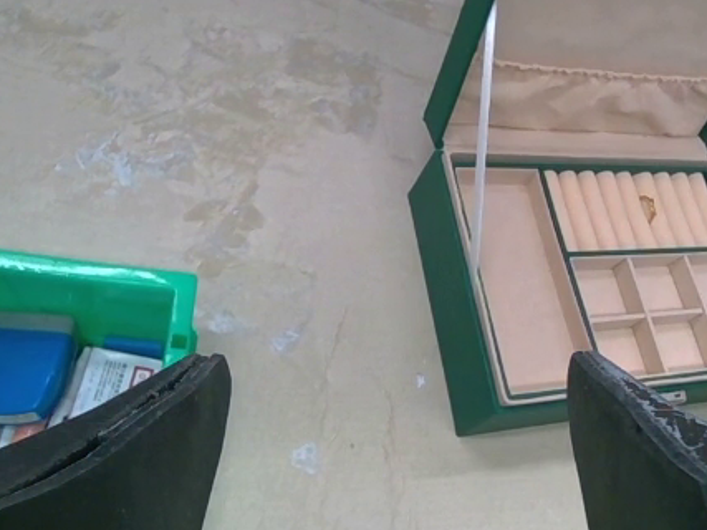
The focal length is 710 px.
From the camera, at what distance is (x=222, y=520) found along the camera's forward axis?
38.1 cm

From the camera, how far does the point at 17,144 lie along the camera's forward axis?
444 mm

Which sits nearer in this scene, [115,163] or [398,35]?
[115,163]

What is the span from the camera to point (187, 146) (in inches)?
18.59

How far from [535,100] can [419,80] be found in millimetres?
123

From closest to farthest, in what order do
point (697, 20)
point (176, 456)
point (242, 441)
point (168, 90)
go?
point (176, 456) → point (242, 441) → point (697, 20) → point (168, 90)

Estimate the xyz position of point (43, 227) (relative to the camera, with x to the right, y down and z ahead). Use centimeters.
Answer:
(-17.5, -2.2, 42.7)

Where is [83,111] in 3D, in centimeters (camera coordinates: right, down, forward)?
(-16.8, -9.7, 46.5)

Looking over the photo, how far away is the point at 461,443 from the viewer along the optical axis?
0.429m

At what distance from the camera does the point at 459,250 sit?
1.388 feet

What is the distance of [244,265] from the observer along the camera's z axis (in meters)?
0.446

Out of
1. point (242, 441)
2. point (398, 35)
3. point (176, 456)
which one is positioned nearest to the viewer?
point (176, 456)

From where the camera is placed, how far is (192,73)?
1.635ft

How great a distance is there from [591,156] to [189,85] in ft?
0.915

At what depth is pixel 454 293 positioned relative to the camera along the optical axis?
43.0 cm

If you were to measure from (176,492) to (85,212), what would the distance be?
0.346m

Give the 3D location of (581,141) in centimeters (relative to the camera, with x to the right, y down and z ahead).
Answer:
(16.0, -8.6, 48.0)

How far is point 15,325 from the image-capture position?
367mm

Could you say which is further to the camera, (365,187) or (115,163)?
(365,187)

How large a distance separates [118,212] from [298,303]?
0.393 feet

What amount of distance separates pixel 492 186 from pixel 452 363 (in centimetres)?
11.9

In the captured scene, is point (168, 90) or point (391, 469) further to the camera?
point (168, 90)

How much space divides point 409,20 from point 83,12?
0.241 meters
